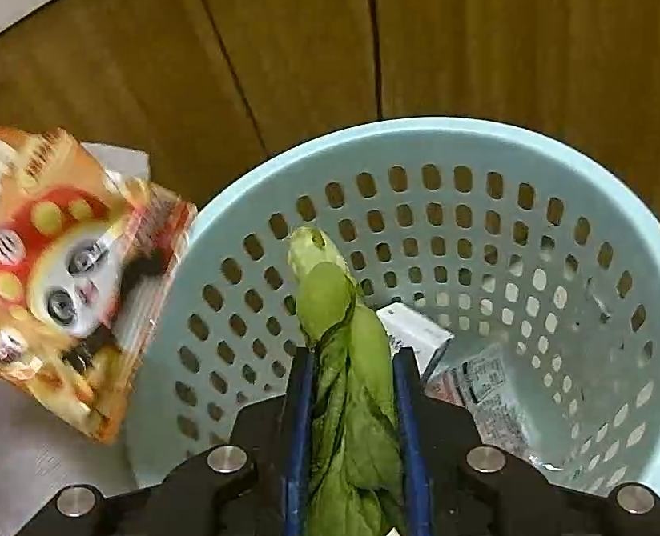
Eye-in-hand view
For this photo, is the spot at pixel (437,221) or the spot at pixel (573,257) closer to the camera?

spot at pixel (573,257)

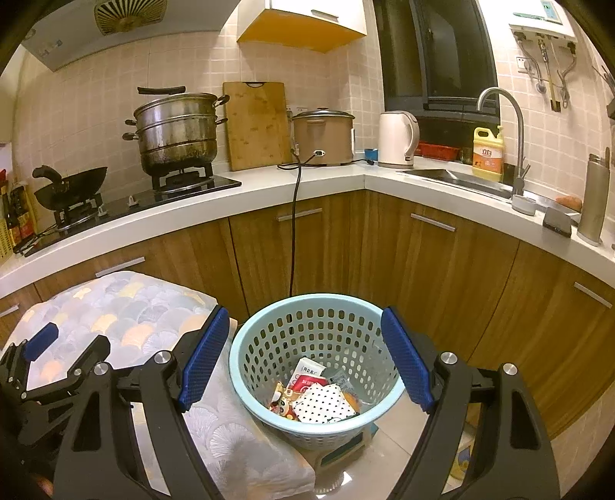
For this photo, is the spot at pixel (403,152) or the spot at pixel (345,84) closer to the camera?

spot at pixel (403,152)

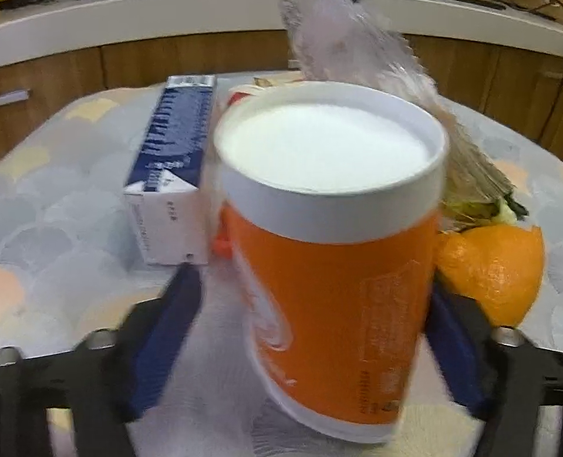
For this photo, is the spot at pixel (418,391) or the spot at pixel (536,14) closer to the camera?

spot at pixel (418,391)

